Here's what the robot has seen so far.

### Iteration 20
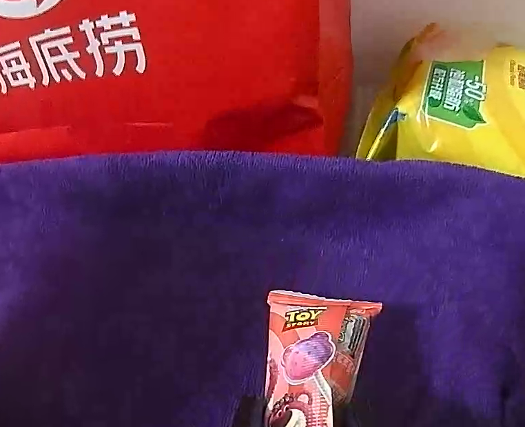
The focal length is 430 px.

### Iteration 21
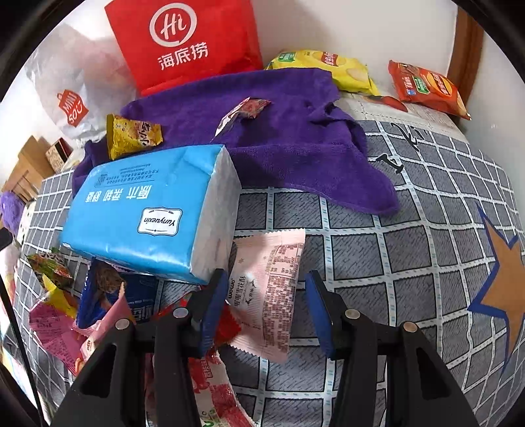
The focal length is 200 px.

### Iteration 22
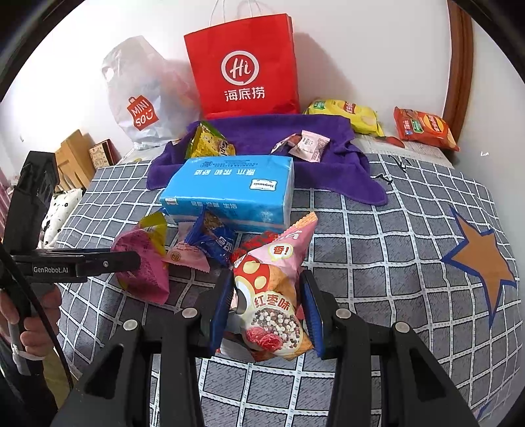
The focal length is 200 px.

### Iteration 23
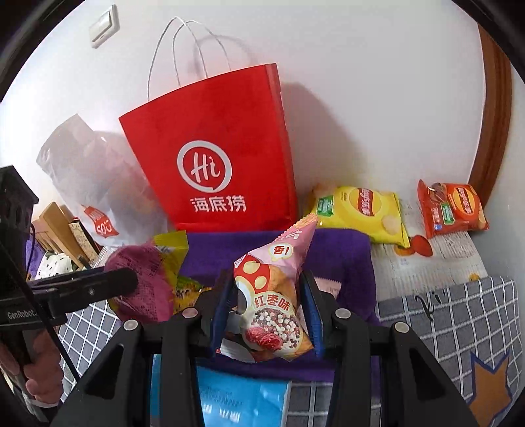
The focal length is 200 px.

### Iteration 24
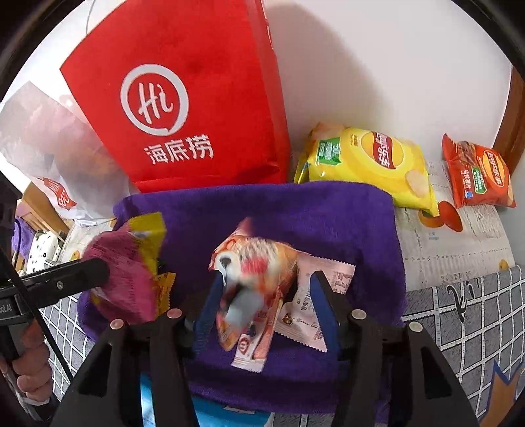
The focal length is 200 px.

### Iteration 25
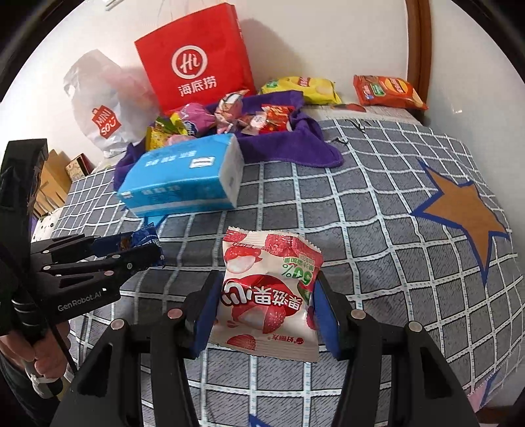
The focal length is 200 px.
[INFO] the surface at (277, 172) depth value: 0.26 meters
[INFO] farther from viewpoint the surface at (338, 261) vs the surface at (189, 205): The surface at (189, 205)
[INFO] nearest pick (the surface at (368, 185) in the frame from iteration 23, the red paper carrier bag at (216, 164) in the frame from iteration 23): The red paper carrier bag at (216, 164) in the frame from iteration 23
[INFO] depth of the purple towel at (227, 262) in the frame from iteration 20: 0.18 meters
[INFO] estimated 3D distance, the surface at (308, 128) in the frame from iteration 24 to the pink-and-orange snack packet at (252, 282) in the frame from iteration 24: 0.24 meters
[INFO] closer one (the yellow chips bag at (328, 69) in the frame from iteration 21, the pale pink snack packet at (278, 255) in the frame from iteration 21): The pale pink snack packet
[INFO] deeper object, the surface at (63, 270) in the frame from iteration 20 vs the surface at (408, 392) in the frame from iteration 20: The surface at (63, 270) in the frame from iteration 20
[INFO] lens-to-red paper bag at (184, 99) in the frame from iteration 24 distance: 0.15 meters
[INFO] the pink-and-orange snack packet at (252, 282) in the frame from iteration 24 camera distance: 0.12 meters
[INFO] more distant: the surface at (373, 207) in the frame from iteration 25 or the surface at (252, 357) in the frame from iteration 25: The surface at (373, 207) in the frame from iteration 25
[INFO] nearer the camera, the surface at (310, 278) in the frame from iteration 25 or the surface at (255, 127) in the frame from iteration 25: The surface at (310, 278) in the frame from iteration 25
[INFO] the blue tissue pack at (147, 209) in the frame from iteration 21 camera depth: 0.10 meters
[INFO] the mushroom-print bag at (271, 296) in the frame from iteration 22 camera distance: 0.09 meters
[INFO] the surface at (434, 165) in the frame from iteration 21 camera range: 0.16 meters
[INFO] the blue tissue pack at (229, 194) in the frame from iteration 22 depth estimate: 0.21 meters
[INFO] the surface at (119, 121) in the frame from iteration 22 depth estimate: 0.42 meters
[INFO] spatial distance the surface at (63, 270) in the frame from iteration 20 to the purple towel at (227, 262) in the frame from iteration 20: 0.08 meters
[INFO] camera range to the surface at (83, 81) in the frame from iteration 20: 0.17 meters
